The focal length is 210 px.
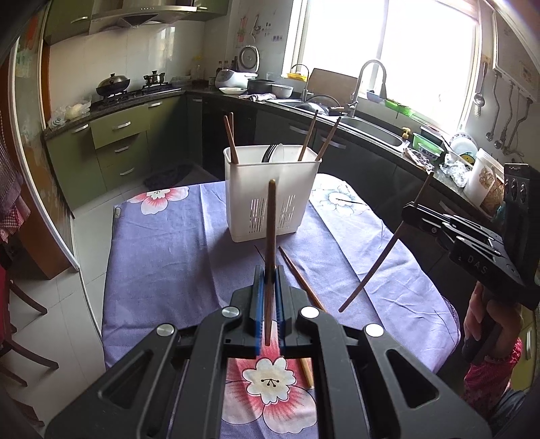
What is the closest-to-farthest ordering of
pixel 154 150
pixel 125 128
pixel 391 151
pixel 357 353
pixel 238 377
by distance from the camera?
pixel 357 353
pixel 238 377
pixel 391 151
pixel 125 128
pixel 154 150

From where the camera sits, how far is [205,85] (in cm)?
162.2

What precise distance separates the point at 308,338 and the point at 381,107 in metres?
1.445

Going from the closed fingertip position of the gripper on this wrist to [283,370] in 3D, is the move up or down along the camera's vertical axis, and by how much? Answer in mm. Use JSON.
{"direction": "down", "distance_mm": 156}

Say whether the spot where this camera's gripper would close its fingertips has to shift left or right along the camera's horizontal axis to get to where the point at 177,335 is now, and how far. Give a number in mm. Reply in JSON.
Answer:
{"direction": "left", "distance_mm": 35}

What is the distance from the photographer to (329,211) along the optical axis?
47.3 centimetres

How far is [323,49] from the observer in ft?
3.865

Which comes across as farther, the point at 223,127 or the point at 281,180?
the point at 223,127

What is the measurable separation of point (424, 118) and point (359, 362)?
1.513m

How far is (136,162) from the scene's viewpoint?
57.95 inches

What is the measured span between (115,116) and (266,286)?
1620 mm

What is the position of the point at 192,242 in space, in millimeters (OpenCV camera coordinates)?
(-135, 39, 355)

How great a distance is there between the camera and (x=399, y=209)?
0.776 meters

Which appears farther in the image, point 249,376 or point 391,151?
point 391,151

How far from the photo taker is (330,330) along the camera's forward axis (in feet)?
0.224

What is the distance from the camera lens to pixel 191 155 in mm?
1841

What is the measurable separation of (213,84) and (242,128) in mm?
919

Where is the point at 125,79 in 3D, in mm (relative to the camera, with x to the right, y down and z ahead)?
(-1177, -1171, 1096)

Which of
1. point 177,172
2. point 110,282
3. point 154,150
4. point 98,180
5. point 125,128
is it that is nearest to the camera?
point 110,282

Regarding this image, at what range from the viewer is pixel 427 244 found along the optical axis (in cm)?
74.9

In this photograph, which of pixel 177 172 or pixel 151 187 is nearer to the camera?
pixel 151 187

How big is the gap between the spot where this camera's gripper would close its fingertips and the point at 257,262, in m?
0.215

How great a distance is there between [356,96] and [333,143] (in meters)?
0.511

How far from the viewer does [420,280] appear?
33.6 cm

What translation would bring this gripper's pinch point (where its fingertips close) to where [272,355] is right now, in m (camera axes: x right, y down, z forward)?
(0.006, 0.140, 0.100)

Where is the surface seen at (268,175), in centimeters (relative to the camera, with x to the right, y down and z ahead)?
(0.1, -6.5, 28.6)

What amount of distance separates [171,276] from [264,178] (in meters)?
0.210
